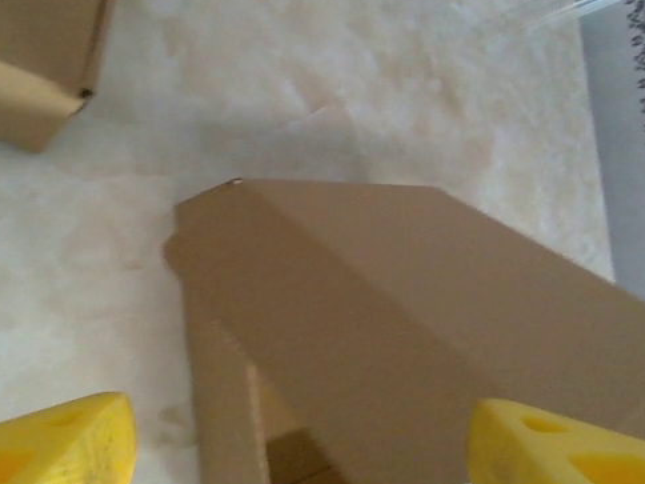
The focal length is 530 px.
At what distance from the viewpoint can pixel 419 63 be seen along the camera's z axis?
41.2cm

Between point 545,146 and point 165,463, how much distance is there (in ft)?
1.62

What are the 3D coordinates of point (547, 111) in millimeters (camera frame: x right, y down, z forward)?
(244, -142, 576)

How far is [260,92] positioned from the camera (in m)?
0.29

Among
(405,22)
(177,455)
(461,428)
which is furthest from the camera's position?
(405,22)

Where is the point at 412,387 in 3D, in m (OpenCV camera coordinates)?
(0.024, 0.038, 0.140)

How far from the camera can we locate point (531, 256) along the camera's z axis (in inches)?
9.97

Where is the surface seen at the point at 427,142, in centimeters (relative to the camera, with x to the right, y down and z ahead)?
(8.0, -7.7, 40.6)

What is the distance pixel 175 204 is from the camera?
0.25 m

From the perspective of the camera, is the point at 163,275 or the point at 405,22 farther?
the point at 405,22

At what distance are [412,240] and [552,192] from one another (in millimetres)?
398

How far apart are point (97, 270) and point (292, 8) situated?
20.1 centimetres

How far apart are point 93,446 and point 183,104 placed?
0.21 m

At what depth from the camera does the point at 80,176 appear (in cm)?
21.8

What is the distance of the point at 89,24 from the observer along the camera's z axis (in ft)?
0.58

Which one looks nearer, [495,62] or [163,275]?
[163,275]

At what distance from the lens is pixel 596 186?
654 mm

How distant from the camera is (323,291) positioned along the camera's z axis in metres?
0.17

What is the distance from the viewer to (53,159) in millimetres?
212

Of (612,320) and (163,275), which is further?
(163,275)

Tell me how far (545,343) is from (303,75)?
0.710ft

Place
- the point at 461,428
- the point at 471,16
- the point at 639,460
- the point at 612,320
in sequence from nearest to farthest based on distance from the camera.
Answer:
the point at 639,460, the point at 461,428, the point at 612,320, the point at 471,16
